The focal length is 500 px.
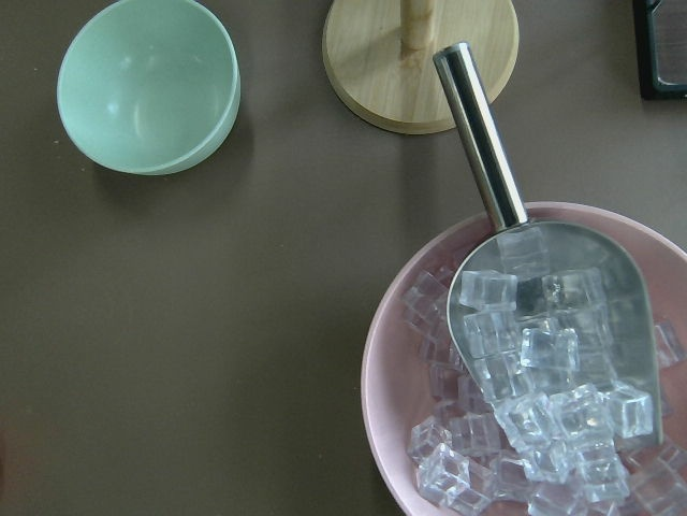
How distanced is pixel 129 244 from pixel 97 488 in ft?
0.613

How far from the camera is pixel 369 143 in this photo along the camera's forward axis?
1.265 feet

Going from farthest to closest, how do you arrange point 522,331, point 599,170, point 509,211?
point 599,170 > point 522,331 > point 509,211

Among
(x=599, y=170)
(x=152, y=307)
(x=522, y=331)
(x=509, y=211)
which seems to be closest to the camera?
(x=509, y=211)

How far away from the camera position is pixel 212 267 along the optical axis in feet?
1.270

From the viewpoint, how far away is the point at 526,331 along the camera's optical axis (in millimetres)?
270

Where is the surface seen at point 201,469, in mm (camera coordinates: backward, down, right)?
(-367, 157, -106)

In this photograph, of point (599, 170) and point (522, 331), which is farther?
point (599, 170)

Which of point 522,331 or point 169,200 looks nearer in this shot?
point 522,331

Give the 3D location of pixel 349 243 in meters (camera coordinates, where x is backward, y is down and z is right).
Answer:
(-0.377, -0.010, 0.003)

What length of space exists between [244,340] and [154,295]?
82mm

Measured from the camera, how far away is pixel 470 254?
252 millimetres

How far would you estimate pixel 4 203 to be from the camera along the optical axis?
1.366ft

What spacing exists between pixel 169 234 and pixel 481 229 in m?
0.247

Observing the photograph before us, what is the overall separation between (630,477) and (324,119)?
311 millimetres

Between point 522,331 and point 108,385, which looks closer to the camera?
point 522,331

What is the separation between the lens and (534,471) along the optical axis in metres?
0.265

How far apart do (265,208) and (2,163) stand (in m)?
0.236

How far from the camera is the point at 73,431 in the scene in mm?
382

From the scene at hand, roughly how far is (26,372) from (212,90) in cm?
26.7

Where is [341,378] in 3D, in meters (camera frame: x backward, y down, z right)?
(-0.364, 0.090, -0.002)

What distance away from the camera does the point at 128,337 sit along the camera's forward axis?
0.387 m

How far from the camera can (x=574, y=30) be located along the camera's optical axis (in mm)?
379
